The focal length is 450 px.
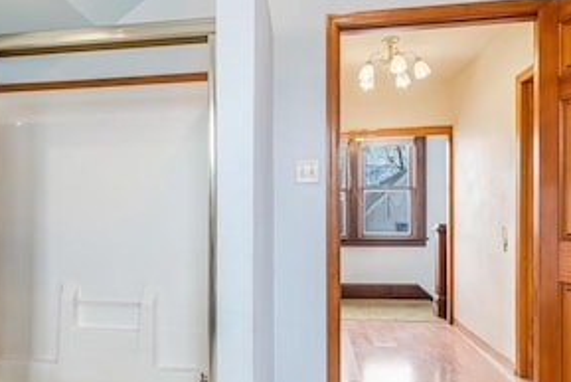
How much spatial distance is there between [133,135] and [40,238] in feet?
2.43

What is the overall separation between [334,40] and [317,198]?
30.7 inches

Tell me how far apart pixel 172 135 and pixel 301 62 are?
74cm

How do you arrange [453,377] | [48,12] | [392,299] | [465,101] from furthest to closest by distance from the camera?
1. [392,299]
2. [465,101]
3. [453,377]
4. [48,12]

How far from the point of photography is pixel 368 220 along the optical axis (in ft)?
20.9

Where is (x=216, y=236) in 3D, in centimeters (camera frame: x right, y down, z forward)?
(-23, 15, 141)

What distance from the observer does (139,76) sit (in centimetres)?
229

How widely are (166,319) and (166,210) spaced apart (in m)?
0.57

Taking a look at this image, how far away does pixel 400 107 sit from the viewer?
16.3 ft

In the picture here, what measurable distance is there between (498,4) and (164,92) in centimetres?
163

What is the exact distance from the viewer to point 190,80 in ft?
7.48

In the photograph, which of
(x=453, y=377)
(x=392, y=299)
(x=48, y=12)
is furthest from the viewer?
(x=392, y=299)

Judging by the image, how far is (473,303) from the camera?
4.20 m

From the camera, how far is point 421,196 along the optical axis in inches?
249

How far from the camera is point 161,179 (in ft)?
7.58

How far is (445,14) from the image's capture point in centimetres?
228

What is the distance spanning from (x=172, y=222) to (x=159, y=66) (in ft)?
2.63

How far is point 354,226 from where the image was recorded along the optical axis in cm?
631

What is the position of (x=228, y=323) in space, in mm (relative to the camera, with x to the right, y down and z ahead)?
(-187, 410, 1358)

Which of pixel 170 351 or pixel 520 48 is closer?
pixel 170 351

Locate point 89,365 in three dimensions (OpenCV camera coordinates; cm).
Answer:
(-104, 91, 222)

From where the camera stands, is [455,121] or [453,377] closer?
[453,377]

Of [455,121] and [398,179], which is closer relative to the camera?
[455,121]
